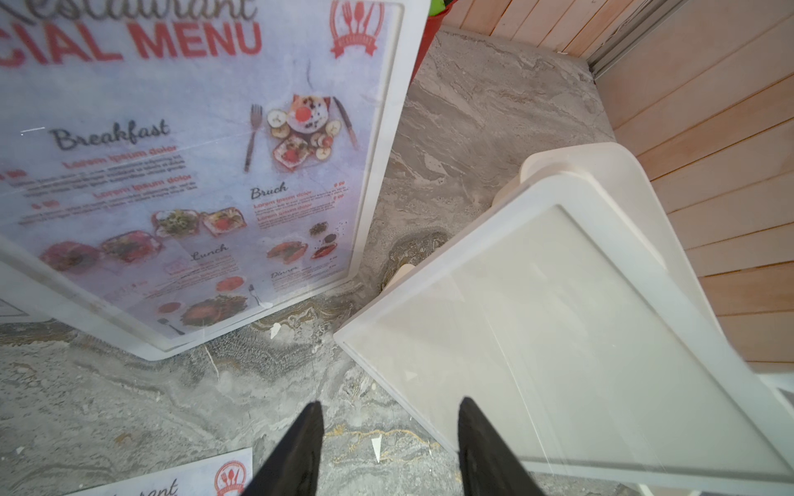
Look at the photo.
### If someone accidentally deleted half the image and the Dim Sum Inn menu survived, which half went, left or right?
right

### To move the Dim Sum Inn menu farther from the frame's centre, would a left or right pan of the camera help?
right

